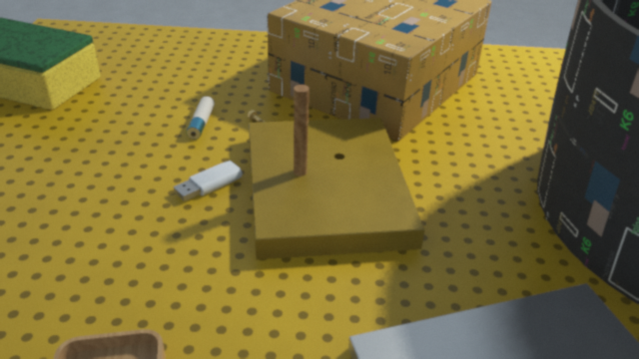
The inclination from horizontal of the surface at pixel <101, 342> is 88°.
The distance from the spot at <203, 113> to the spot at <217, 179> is 3.1 in.
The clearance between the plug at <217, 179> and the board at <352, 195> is 0.2 in.
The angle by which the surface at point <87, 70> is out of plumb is 0°.
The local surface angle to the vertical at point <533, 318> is 90°.
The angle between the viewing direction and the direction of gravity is 53°.
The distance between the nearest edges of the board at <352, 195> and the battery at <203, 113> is 1.3 in.
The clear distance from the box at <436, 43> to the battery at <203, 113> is 1.9 in.
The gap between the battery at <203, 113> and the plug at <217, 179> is 1.6 in.
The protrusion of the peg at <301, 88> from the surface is 2.3 in.
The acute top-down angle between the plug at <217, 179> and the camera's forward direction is 47°.
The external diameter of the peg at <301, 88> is 0.3 in.
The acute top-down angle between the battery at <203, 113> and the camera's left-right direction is 86°.
